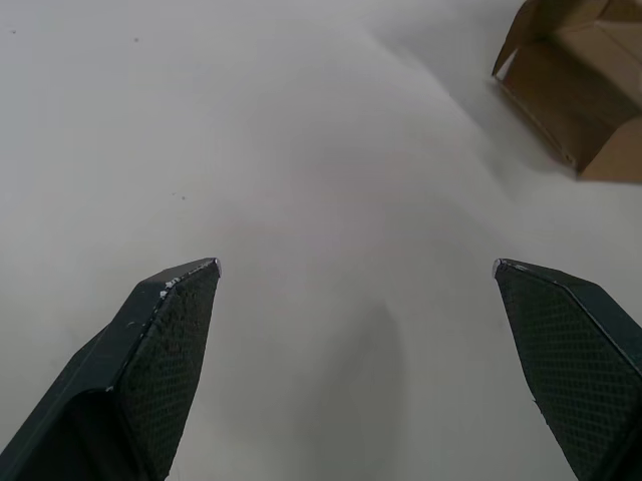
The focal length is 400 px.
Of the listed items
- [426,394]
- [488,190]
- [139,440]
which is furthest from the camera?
[488,190]

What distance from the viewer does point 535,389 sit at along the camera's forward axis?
8.2 centimetres

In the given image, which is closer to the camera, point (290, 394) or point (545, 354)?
point (545, 354)

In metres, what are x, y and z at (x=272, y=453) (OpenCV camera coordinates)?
(-0.013, 0.057, 0.104)

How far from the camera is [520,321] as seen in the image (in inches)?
3.52

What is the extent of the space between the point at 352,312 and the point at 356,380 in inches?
0.87

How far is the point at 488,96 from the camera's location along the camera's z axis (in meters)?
0.203

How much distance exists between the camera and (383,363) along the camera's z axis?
0.124m

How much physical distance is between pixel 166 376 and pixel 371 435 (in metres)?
0.069

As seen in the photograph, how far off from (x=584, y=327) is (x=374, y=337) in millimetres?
70

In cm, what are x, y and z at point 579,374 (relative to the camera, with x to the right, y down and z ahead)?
(4.5, 2.4, 6.8)

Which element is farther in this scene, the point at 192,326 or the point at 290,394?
the point at 290,394

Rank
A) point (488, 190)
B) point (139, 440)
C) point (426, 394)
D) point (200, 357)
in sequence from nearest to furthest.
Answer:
point (139, 440) → point (200, 357) → point (426, 394) → point (488, 190)

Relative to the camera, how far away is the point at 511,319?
94 millimetres

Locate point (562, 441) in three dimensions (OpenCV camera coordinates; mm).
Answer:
(44, 37, 72)

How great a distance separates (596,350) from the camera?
2.50 inches

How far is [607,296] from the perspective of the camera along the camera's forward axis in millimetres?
70

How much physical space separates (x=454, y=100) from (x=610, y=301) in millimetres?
155

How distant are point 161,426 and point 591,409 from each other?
7.2 cm

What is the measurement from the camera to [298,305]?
13.1 cm

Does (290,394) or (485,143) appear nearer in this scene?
(290,394)

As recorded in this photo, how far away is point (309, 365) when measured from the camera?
0.121 metres
